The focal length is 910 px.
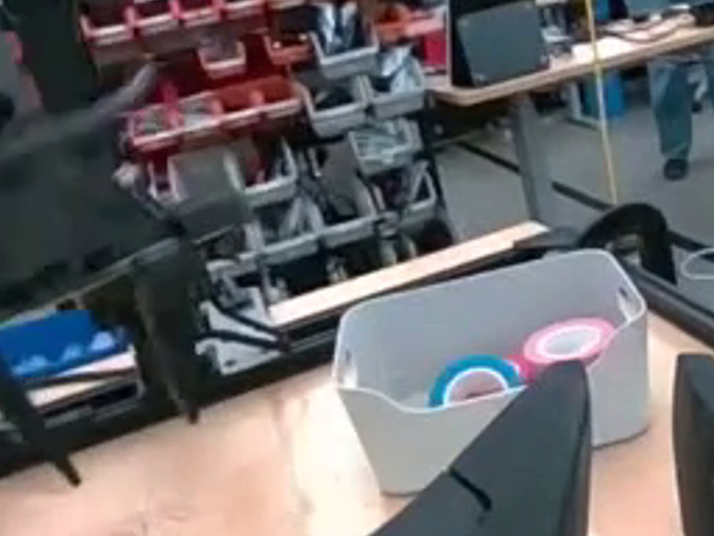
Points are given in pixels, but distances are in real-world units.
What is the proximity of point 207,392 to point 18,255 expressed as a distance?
372mm

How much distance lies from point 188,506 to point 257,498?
0.159ft

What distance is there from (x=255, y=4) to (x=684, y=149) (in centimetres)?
212.4

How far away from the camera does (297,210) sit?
2441 millimetres

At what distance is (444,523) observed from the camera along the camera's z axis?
6.6cm

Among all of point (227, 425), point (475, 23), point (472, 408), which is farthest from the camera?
point (475, 23)

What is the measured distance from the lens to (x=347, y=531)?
1.799 feet

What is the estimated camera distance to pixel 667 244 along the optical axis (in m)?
0.819

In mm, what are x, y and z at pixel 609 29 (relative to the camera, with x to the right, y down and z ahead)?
(806, -766, 2788)

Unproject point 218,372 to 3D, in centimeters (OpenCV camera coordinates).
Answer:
(-10.7, 8.4, 77.5)

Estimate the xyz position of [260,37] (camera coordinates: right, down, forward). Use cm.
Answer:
(-23.3, -58.7, 237.8)

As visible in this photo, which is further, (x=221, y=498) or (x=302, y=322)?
(x=302, y=322)

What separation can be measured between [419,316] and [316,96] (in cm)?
180.6

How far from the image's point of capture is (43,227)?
1.364 feet

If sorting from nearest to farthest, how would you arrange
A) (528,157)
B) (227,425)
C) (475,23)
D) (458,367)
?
(458,367), (227,425), (475,23), (528,157)

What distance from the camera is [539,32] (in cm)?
236.5

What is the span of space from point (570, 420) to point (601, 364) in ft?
1.492

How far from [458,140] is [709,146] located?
133.8cm

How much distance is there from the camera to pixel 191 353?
458 millimetres

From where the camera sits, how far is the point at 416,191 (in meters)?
2.494

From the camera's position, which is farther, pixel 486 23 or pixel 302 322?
pixel 486 23

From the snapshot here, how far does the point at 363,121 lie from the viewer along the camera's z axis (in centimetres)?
236.8

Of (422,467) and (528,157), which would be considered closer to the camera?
(422,467)
